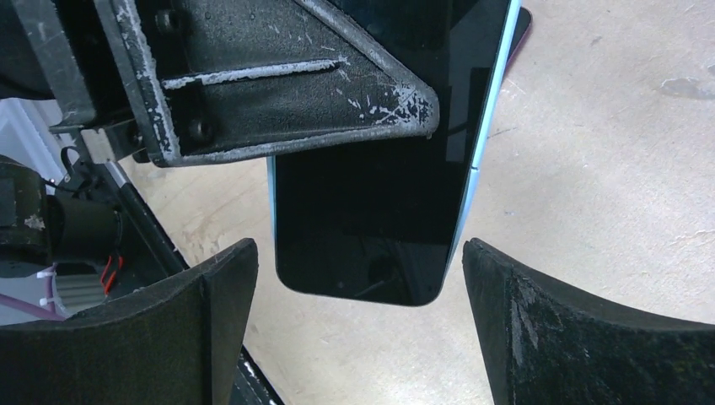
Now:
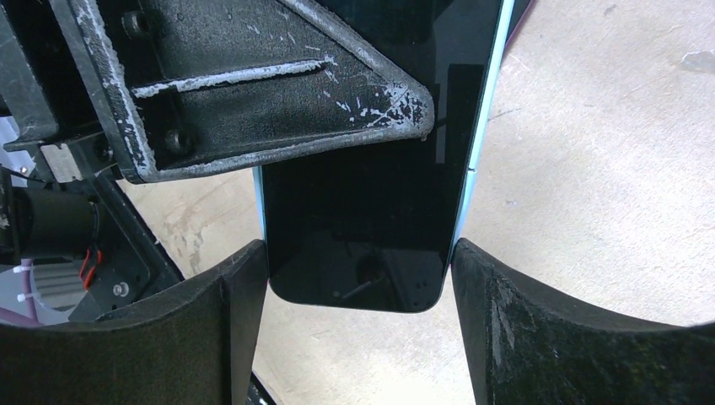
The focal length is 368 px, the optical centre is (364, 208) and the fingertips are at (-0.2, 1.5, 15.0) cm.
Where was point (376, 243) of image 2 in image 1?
[387, 239]
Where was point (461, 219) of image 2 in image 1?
[463, 218]
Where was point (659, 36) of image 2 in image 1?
[640, 65]
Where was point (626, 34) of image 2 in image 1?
[611, 62]
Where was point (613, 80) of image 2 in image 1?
[600, 103]
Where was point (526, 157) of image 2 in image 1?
[522, 171]
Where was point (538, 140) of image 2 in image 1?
[533, 156]
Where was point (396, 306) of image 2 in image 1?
[406, 299]
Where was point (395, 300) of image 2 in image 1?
[406, 294]
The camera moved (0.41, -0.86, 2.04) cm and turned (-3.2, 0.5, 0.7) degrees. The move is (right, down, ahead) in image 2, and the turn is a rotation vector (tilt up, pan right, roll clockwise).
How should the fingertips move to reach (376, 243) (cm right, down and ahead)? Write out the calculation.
In image 1: (387, 239)
Lens distortion: small
Corrected for the turn = (387, 239) rotated by (3.2, -0.5, -0.7) degrees = (384, 218)
Shift in y = 218 - 243 = -25 px
Pixels from centre = 218 - 208 = 10 px
Depth = (focal length * move down - pixels from centre * move ahead) / shift = (368 * (-0.86) - 10 * 2.04) / (-25) = (-316.48 - 20.4) / (-25) = -336.88 / (-25) = 13.5 cm
Right of the camera = (x - centre x) * depth / focal length = (376 - 364) * 13.5 / 368 = 0.4 cm
Down from the camera = (y - centre y) * depth / focal length = (243 - 208) * 13.5 / 368 = 1.3 cm
From the fingertips = (right, down, depth) - fingertips = (0.4, 1.3, 13.5) - (-0.2, 1.5, 15.0) = (0.6, -0.2, -1.5) cm
Between the fingers? maybe
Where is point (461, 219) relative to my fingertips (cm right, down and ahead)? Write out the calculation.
In image 1: (463, 218)
Lens distortion: small
Corrected for the turn = (463, 218) rotated by (3.2, -0.5, -0.7) degrees = (460, 196)
Shift in y = 196 - 219 = -23 px
Pixels from centre = 196 - 208 = -12 px
Depth = (focal length * move down - pixels from centre * move ahead) / shift = (368 * (-0.86) - (-12) * 2.04) / (-23) = (-316.48 - (-24.48)) / (-23) = -292 / (-23) = 12.7 cm
Right of the camera = (x - centre x) * depth / focal length = (461 - 364) * 12.7 / 368 = 3.3 cm
Down from the camera = (y - centre y) * depth / focal length = (219 - 208) * 12.7 / 368 = 0.4 cm
From the fingertips = (right, down, depth) - fingertips = (3.3, 0.4, 12.7) - (-0.2, 1.5, 15.0) = (3.5, -1.1, -2.3) cm
Between the fingers? no
